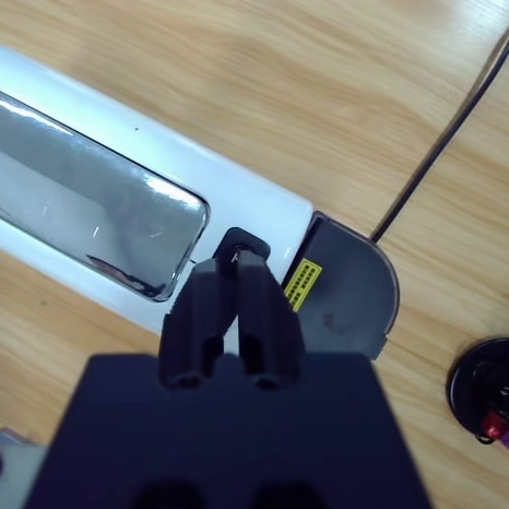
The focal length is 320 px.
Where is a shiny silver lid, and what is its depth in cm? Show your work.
Position in the image: (107, 212)
Edge pixels: (4, 219), (55, 121)
Size in pixels = sqrt((55 - 4)^2 + (219 - 121)^2) = 110 px
Real size: about 5.0 cm
Depth = focal length * real size / size in pixels = 320 * 5.0 / 110 = 14.5 cm
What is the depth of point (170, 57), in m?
0.346
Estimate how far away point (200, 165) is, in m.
0.150
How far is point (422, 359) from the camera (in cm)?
34.8
